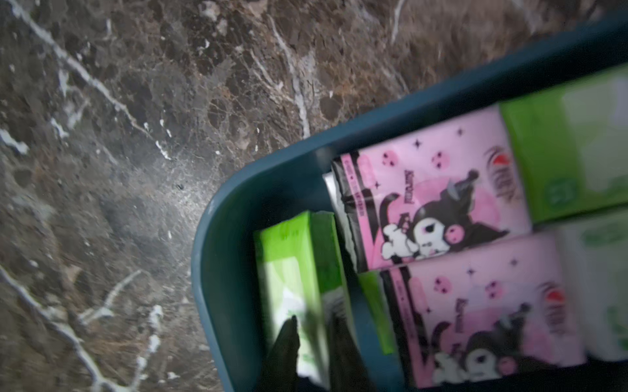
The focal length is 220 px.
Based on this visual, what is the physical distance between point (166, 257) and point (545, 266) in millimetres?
225

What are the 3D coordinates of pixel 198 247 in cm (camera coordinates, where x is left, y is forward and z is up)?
(4.9, 9.5, -1.9)

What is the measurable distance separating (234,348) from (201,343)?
0.327 feet

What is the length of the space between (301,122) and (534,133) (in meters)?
0.12

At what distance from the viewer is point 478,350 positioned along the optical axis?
93mm

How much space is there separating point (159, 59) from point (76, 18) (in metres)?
0.08

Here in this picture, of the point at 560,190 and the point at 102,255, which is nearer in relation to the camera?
the point at 560,190

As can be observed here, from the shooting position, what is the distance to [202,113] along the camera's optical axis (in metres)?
0.17

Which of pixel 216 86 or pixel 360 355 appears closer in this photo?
pixel 360 355

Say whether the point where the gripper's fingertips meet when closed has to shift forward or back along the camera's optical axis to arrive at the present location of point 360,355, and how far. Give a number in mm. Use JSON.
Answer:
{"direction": "back", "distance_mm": 25}

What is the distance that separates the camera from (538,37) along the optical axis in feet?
0.46

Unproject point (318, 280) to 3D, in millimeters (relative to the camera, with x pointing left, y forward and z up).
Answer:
(-3, 89, -30)

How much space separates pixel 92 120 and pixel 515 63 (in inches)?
10.53

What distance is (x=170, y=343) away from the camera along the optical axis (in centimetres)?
17.5

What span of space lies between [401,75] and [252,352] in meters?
0.18

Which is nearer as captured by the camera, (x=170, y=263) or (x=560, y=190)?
(x=560, y=190)

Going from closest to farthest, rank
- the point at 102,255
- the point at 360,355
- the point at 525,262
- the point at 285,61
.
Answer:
the point at 360,355 → the point at 525,262 → the point at 285,61 → the point at 102,255

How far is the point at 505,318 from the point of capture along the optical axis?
0.300 feet

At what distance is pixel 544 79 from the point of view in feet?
0.31

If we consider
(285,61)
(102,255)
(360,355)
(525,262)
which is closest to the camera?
(360,355)

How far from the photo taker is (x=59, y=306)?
0.18 m

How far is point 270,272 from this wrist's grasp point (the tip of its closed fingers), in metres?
0.03

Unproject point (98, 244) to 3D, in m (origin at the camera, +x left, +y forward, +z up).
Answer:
(0.172, 0.178, -0.033)

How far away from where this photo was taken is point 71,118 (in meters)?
0.18

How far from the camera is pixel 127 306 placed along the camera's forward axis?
17.8cm

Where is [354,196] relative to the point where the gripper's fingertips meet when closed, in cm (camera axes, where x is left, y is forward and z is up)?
(-1.9, 0.3, 5.2)

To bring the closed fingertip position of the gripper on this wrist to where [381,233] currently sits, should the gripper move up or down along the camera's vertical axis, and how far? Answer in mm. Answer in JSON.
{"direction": "up", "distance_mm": 37}
